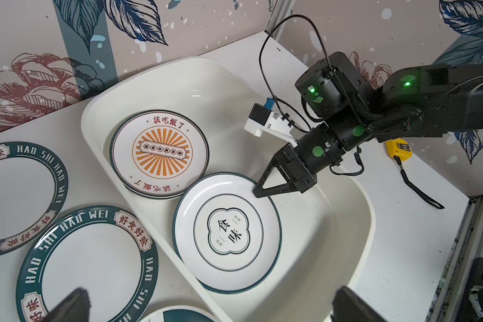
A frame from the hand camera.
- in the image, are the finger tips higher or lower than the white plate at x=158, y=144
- lower
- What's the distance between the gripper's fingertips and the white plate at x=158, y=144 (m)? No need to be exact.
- 0.41 m
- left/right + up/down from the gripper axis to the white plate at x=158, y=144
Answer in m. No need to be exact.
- left 0.10 m, down 0.12 m
